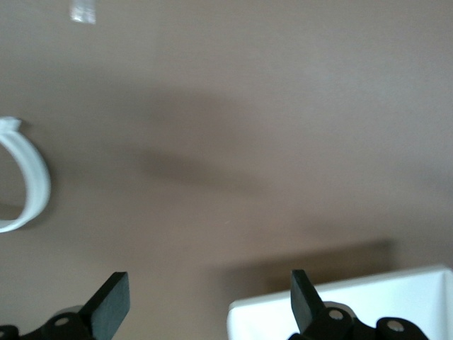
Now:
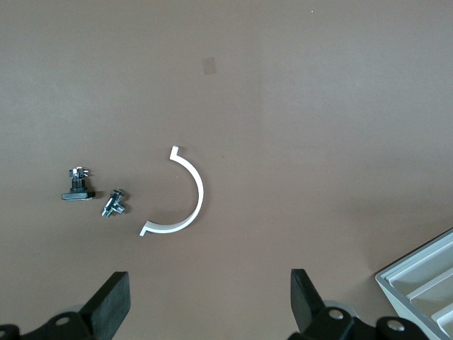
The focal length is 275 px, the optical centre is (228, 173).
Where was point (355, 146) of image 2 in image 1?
[273, 198]
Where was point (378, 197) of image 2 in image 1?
[283, 270]
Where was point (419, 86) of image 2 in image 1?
[392, 147]
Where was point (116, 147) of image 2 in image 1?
out of view
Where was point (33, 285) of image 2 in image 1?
out of view
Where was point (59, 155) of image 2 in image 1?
out of view
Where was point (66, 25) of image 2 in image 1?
out of view
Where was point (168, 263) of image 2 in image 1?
out of view
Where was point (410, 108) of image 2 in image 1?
[368, 172]
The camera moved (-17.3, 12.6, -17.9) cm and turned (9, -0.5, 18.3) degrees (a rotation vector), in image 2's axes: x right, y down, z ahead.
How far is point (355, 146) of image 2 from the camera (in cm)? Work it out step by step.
In image 1: (273, 198)
Lens distortion: small
With the camera's turn undone = (273, 198) rotated by (-9, 0.5, -18.3) degrees = (289, 225)
Parallax in y = 225 − 146 = 79 px
Pixels from centre = 225 − 173 = 52 px
Depth = (focal length × move down − pixels from centre × move ahead) ÷ parallax = (275 × 12.6 − 52 × (-17.9)) ÷ 79 = (3465 − (-930.8)) ÷ 79 = 4395.8 ÷ 79 = 55.6 cm
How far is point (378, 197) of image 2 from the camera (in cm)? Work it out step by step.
In image 1: (283, 270)
Lens distortion: small
With the camera's turn undone = (283, 270) rotated by (-9, 0.5, -18.3) degrees = (326, 296)
Parallax in y = 296 − 197 = 99 px
Pixels from centre = 296 − 173 = 123 px
Depth = (focal length × move down − pixels from centre × move ahead) ÷ parallax = (275 × 12.6 − 123 × (-17.9)) ÷ 99 = (3465 − (-2201.7)) ÷ 99 = 5666.7 ÷ 99 = 57.2 cm
